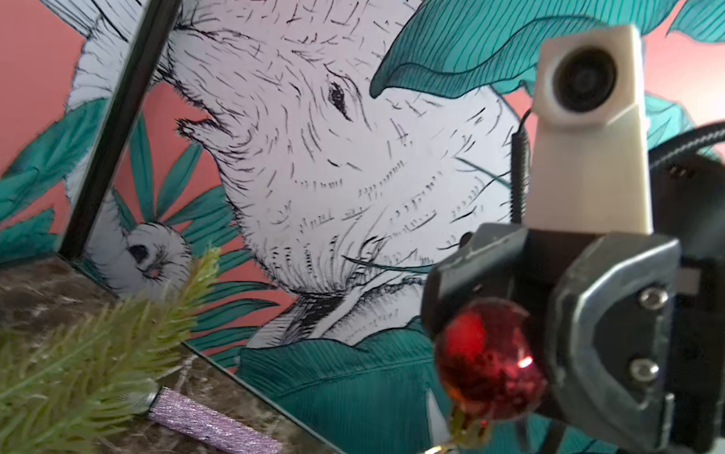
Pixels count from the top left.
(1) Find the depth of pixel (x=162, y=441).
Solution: The depth is 50.4 cm.
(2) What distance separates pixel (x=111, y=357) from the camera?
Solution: Close to 12.6 cm.
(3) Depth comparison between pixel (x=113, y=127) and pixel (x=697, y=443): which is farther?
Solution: The farther one is pixel (x=113, y=127).
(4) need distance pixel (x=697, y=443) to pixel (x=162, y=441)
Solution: About 56.7 cm.
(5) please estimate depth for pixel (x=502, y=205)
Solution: Pixel (x=502, y=205) sits about 62.0 cm away.
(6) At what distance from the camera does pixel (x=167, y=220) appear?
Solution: Close to 72.8 cm.
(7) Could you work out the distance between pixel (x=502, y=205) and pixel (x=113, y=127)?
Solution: About 66.3 cm apart.
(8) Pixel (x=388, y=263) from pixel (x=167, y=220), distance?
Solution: ~40.8 cm
